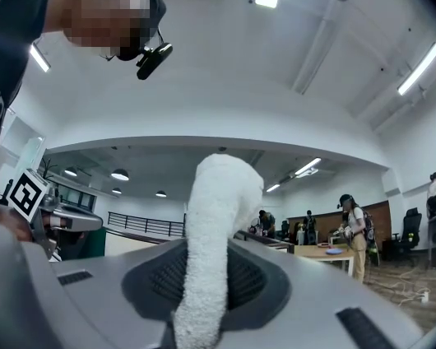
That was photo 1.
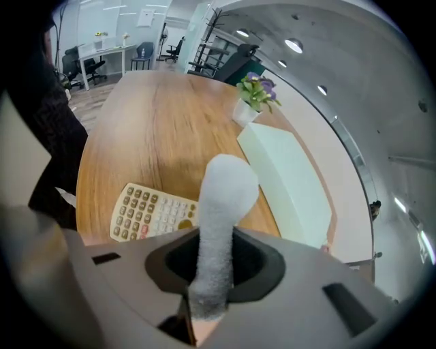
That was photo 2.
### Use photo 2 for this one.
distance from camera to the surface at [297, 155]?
Maybe 1 foot.

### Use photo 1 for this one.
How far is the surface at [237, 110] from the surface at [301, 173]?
About 12 feet, straight-line.

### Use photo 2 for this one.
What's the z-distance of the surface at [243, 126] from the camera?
1 foot.

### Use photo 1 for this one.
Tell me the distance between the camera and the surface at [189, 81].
The depth is 6 feet.

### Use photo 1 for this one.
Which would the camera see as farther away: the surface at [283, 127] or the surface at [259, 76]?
The surface at [259, 76].

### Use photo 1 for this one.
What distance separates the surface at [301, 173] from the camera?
13 feet, roughly.

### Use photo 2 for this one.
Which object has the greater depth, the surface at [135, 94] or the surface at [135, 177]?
The surface at [135, 94], I'd say.

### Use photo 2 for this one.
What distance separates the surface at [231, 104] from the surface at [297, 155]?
1 foot or so.

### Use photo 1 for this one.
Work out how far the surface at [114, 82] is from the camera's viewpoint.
About 6 feet.

